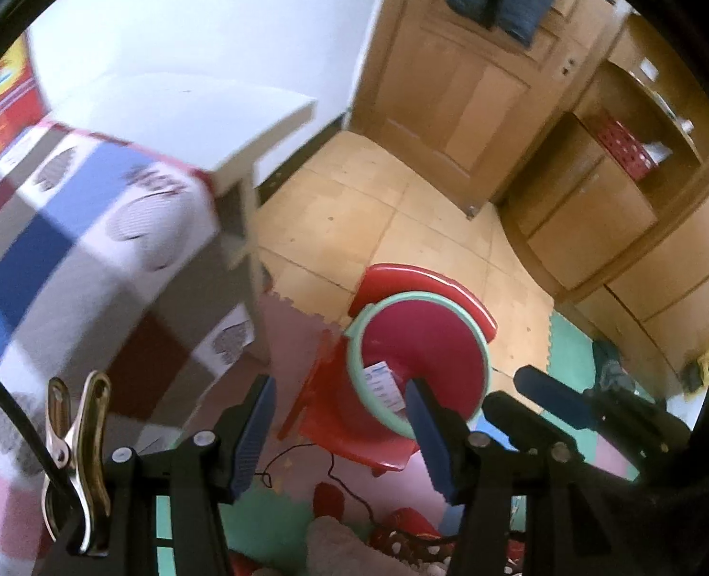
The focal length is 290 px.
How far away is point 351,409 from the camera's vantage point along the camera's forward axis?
1.881 feet

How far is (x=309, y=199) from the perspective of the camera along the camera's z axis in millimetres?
1190

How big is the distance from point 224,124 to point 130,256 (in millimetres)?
129

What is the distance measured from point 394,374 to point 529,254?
1074 millimetres

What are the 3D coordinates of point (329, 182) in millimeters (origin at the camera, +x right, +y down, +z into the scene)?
(-108, -479, 1271)

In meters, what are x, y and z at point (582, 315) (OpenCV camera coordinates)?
(1.173, 0.116, 1.169)

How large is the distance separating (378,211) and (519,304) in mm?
773

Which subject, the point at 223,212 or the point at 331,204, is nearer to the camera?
the point at 223,212

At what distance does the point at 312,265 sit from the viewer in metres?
1.039

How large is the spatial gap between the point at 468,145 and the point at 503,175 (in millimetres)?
206

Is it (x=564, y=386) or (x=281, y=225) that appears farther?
(x=281, y=225)

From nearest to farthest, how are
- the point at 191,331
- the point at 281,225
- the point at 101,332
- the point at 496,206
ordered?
the point at 101,332
the point at 191,331
the point at 281,225
the point at 496,206

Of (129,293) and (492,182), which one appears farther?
(492,182)

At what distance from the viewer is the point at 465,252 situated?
1.255 meters

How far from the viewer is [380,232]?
1.190 metres

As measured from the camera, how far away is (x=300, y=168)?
4.199ft

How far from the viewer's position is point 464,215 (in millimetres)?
1388

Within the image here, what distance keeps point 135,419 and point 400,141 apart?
1.574 meters

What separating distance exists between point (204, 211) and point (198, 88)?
0.178 meters

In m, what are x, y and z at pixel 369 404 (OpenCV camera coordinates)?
(0.021, 0.149, 0.357)

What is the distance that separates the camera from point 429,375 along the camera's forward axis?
1.957ft

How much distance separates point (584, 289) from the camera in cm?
108.3

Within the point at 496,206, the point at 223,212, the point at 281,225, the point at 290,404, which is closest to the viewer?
the point at 223,212
